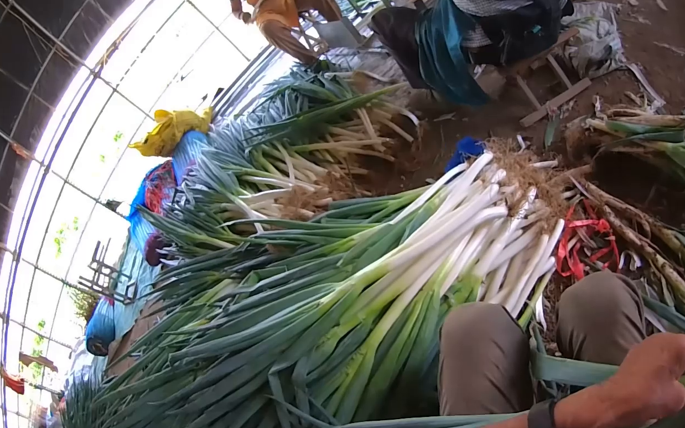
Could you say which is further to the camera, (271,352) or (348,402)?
(271,352)

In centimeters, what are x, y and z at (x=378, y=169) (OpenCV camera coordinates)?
(13.5, -17.2, 129.8)

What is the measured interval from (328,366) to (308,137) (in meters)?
1.04

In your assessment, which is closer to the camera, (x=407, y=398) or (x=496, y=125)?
(x=407, y=398)

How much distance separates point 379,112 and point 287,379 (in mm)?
1078

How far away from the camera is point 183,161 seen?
221.5 cm

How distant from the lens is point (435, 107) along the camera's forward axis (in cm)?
129.2

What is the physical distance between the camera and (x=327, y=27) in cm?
173.4

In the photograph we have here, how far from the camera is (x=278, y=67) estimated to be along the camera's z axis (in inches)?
101.57

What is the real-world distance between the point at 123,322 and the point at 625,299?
3517 millimetres

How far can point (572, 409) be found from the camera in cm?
19.4

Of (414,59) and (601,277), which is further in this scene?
(414,59)

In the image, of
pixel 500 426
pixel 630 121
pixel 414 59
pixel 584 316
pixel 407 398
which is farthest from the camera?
pixel 414 59

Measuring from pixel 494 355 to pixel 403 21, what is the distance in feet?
3.27

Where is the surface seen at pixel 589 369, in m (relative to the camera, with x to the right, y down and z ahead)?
(0.258, 0.167, 0.263)

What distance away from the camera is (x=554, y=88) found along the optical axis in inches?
37.32

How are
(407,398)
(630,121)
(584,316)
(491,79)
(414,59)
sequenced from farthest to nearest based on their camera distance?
(491,79)
(414,59)
(630,121)
(407,398)
(584,316)

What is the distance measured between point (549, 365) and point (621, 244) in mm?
553

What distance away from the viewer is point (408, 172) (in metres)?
1.22

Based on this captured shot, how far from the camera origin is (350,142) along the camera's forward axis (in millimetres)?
1364

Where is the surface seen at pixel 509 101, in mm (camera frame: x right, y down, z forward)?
(579, -409, 1054)

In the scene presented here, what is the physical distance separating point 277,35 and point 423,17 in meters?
1.16

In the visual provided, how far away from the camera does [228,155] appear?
1528 millimetres
